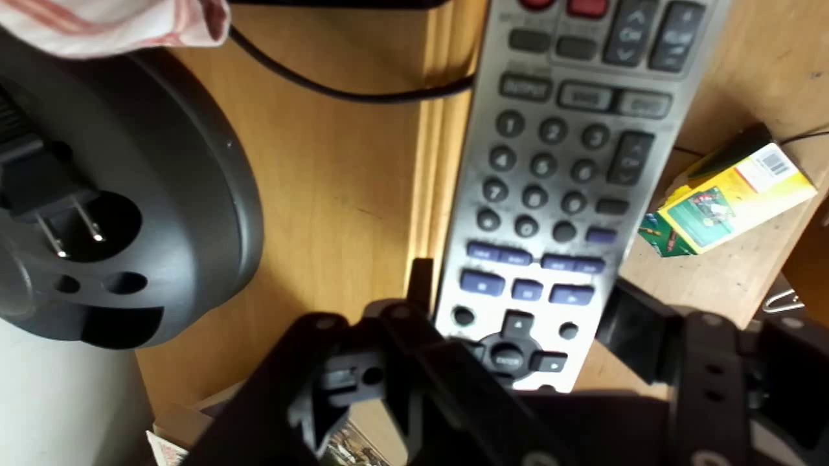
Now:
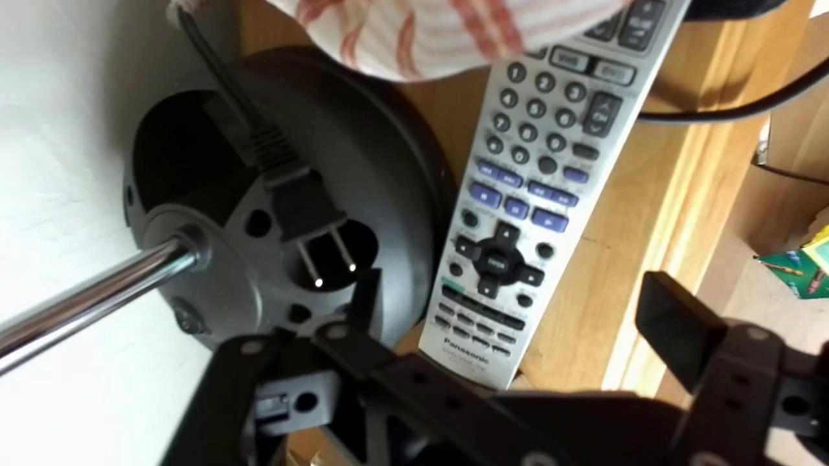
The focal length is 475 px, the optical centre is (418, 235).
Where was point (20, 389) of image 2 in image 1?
out of view
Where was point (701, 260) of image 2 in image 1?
hidden
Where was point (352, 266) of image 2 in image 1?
[98, 237]
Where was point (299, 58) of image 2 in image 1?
hidden
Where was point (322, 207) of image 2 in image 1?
[53, 181]
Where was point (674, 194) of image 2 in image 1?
[424, 168]
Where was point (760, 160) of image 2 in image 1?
hidden
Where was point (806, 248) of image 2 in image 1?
[660, 211]
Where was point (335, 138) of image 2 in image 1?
[89, 110]
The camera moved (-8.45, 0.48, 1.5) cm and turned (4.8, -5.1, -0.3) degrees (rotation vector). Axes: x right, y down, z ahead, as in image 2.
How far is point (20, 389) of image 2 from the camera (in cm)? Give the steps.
In image 1: out of view, so can't triangulate
Depth ≈ 27.3 cm
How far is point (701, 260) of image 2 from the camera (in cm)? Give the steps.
In image 1: hidden, so can't triangulate
Depth ≈ 24.3 cm
